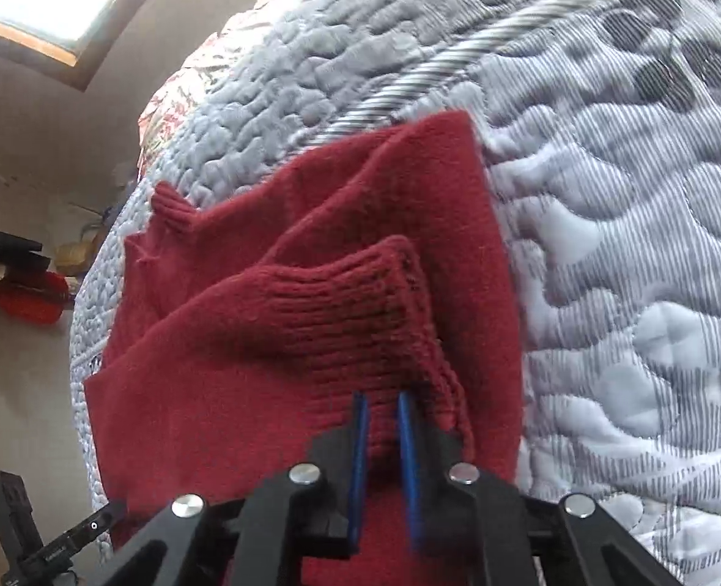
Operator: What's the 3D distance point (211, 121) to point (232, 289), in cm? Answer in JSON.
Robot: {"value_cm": 14.2}
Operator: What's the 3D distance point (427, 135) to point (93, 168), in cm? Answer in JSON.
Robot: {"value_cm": 254.5}
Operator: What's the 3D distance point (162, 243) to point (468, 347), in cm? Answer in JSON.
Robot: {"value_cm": 23.9}
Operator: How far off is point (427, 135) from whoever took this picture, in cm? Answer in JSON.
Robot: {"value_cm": 11.1}
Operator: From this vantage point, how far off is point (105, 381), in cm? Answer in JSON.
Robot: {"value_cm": 30.4}
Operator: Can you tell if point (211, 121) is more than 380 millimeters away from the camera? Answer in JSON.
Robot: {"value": false}
